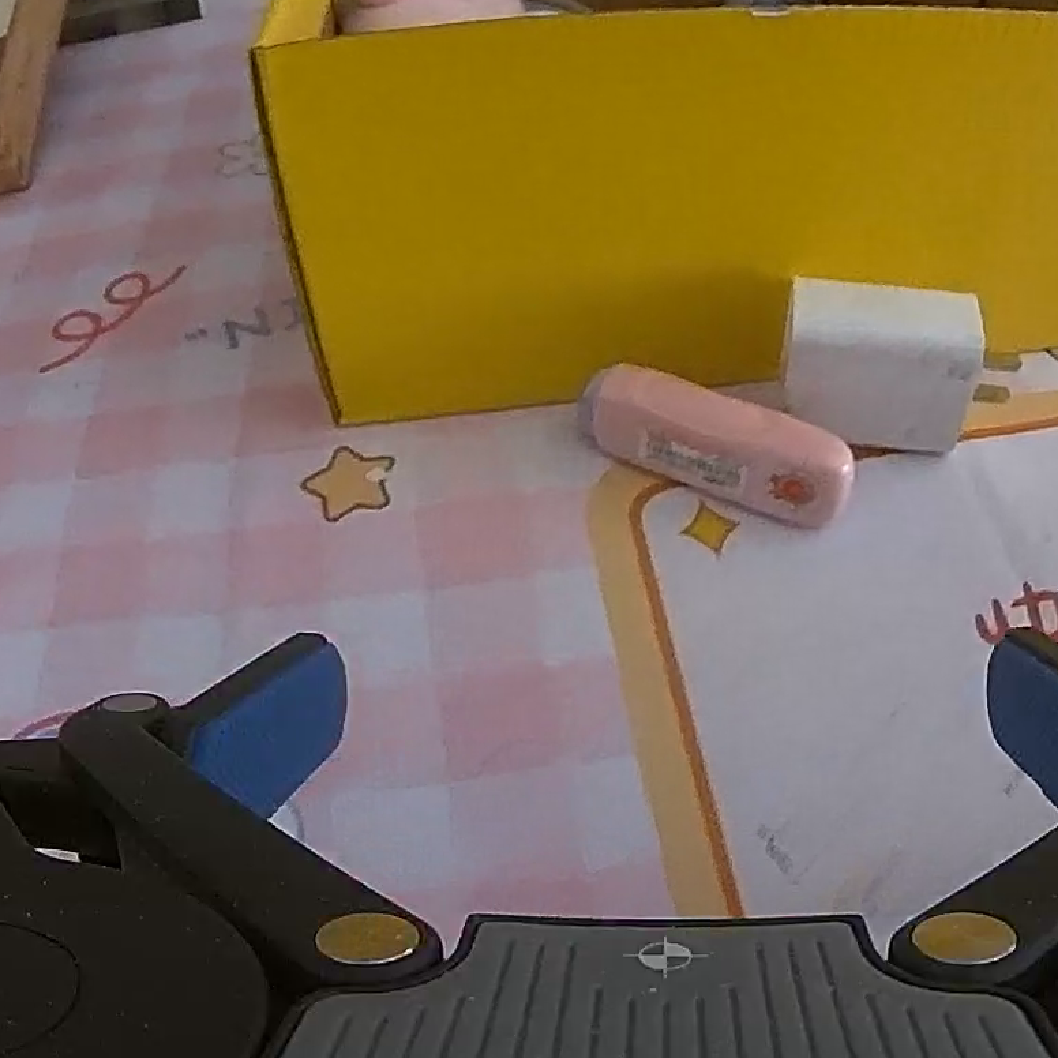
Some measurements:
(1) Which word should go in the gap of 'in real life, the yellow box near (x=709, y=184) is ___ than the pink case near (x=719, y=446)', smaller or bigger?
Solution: bigger
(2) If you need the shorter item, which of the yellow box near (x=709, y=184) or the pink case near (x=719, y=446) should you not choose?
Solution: the yellow box
